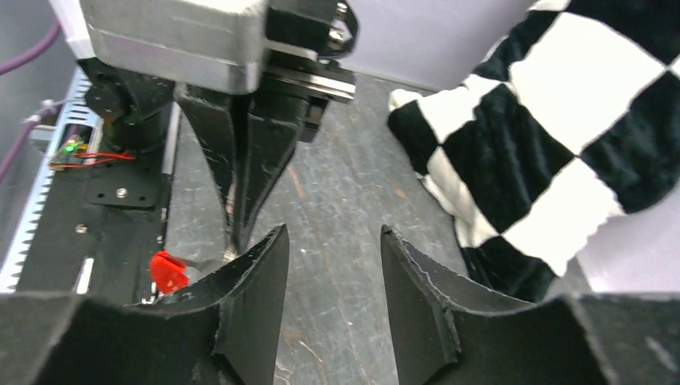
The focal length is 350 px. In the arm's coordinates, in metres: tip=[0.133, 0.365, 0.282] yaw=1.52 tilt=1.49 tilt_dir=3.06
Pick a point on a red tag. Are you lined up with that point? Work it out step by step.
Red tag: pixel (166, 266)
Going straight down, the gripper lands at: (236, 345)
Gap right in the picture ~ -0.073 m
Gap up in the picture ~ 0.021 m
Picture right, in the arm's axes = (cos(yaw), sin(yaw)) = (cos(1.52), sin(1.52)) = (0.051, 0.999)
Picture up, in the arm's axes = (-sin(yaw), cos(yaw)) = (-0.999, 0.051)
Move = gap right * picture right + gap up * picture up = -0.073 * (0.051, 0.999) + 0.021 * (-0.999, 0.051) = (-0.025, -0.072) m
Goal = tip + move = (0.133, 0.365) + (-0.025, -0.072) = (0.108, 0.293) m
Length of the move = sqrt((-0.025)**2 + (-0.072)**2) = 0.076 m
Lined up (within 0.02 m)? 0.076 >= 0.02, so no
